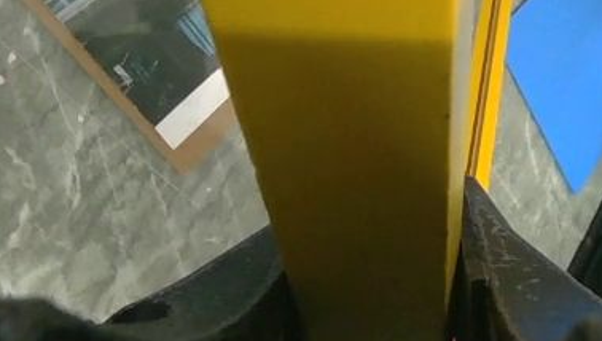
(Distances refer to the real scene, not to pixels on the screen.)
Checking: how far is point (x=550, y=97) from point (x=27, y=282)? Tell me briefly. Just about 39.7 cm.
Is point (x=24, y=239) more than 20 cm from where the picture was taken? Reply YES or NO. YES
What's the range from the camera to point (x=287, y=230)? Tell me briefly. About 8.2 cm from the camera.
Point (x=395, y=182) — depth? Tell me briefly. Depth: 7.3 cm.
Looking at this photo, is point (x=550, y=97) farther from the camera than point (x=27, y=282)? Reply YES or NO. YES
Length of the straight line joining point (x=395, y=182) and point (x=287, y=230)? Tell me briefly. Around 1.6 cm.
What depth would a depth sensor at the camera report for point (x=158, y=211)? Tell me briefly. Maybe 34.6 cm.
